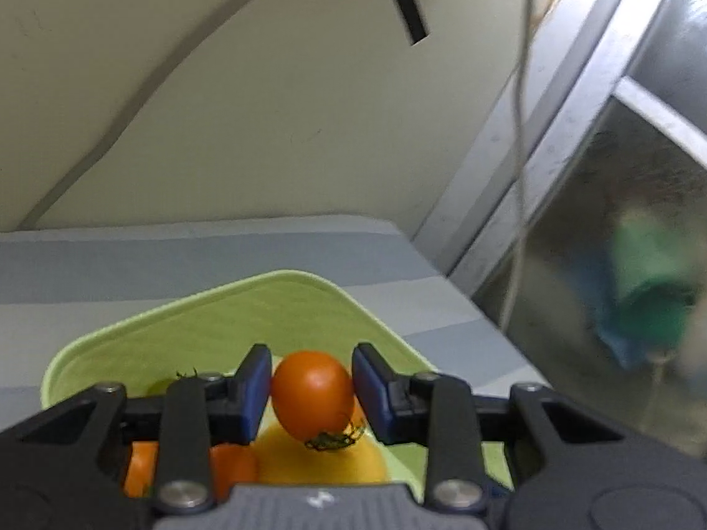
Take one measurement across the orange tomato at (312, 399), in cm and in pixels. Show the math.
True size ≈ 2.8 cm
Opposite edges: (304, 350), (319, 435)
Apparent size = √((319 − 304)² + (435 − 350)²) = 86 px
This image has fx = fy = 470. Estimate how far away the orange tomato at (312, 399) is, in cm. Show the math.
Distance = focal length × true size / apparent size = 470 × 2.8 / 86 = 15.3 cm
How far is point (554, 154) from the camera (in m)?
0.447
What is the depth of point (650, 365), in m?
0.389
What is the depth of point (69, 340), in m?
0.219
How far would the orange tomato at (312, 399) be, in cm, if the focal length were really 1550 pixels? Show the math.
Distance = focal length × true size / apparent size = 1550 × 2.8 / 86 = 50.5 cm
